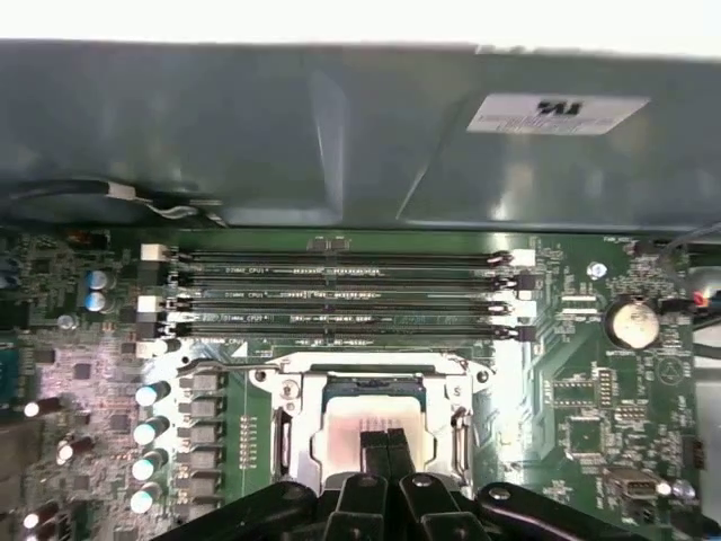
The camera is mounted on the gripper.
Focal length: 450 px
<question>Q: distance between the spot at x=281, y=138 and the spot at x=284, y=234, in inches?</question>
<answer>3.6 in</answer>
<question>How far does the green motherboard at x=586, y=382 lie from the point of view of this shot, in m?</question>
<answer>0.193 m</answer>
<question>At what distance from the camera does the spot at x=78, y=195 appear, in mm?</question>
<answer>148 mm</answer>
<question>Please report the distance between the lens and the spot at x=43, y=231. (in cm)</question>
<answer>18.6 cm</answer>
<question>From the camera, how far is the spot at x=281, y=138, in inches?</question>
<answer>4.1 in</answer>
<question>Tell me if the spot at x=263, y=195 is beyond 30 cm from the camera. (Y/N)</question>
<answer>N</answer>
